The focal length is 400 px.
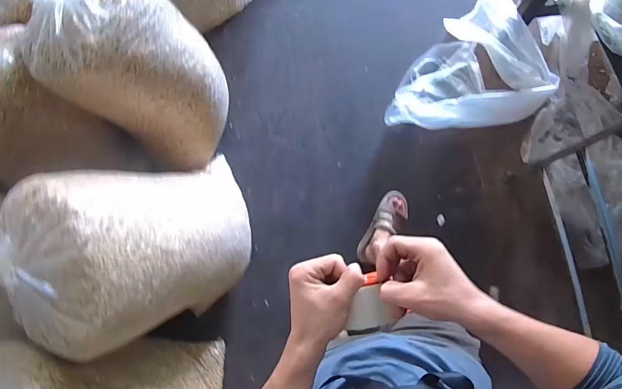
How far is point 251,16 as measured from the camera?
5.803 feet

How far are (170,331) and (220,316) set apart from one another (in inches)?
9.35

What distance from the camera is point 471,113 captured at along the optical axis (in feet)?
4.825

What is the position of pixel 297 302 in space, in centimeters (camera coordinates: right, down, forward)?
(-1.7, 12.0, 43.1)

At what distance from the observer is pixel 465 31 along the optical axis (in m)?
1.649

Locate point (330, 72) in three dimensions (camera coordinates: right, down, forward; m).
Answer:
(0.081, -0.537, 1.679)

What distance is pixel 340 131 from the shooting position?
161.1 centimetres

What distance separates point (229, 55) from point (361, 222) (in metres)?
0.964

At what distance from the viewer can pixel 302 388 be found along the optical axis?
16.76 inches

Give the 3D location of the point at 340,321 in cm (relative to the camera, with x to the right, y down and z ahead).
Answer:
(2.9, 14.1, 42.0)

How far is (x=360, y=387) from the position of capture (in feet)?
1.679

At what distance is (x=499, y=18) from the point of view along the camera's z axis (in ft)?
5.158

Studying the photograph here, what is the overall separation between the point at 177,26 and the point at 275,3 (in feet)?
2.682

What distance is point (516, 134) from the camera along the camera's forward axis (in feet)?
5.174

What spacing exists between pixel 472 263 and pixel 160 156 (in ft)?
4.389

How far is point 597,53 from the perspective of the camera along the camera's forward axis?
1.606 meters

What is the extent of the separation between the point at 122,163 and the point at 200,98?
418 millimetres

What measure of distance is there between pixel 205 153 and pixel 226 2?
745mm
